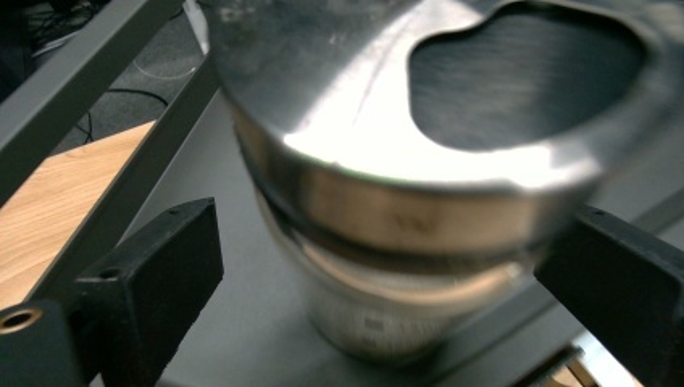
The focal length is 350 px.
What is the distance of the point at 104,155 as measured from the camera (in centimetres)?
37.0

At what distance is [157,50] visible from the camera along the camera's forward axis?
1618 millimetres

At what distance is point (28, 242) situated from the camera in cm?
31.1

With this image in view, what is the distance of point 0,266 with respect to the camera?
0.298 meters

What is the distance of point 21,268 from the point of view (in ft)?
0.976
